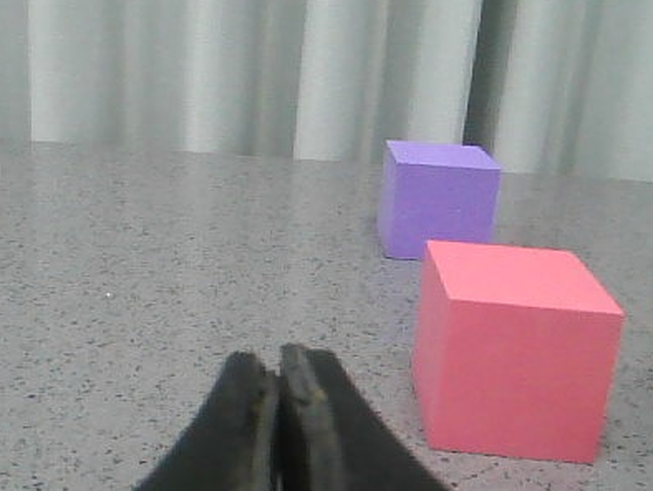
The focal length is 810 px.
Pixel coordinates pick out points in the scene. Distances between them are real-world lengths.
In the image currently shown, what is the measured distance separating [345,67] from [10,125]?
301 millimetres

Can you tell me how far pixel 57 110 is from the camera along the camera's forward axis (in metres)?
0.687

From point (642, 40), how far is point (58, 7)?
19.43 inches

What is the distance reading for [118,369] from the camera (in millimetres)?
337

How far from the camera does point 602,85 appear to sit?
2.400ft

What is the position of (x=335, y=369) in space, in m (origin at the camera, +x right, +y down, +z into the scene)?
(0.001, 0.017, 0.112)

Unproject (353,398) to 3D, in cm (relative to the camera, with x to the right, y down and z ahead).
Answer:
(0.3, 1.9, 10.3)

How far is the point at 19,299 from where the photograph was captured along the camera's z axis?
15.43 inches

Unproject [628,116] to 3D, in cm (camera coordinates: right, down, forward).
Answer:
(26.5, -11.3, 73.2)

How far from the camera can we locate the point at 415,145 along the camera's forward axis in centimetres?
51.7

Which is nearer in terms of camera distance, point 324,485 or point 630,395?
point 324,485

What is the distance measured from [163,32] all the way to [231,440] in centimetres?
64.7

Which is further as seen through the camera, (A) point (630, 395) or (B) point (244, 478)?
(A) point (630, 395)

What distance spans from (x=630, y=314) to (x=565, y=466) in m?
0.166

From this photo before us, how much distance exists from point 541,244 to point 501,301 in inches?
10.45

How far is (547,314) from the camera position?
28.6cm

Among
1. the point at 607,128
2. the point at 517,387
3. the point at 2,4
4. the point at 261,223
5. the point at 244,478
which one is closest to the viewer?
the point at 244,478

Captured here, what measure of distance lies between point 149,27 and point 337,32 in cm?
16.3

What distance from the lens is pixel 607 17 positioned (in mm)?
714

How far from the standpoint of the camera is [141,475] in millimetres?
271

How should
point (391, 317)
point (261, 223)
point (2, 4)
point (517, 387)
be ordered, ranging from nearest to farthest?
1. point (517, 387)
2. point (391, 317)
3. point (261, 223)
4. point (2, 4)

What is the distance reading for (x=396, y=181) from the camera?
47.8cm

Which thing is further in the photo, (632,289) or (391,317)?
(632,289)
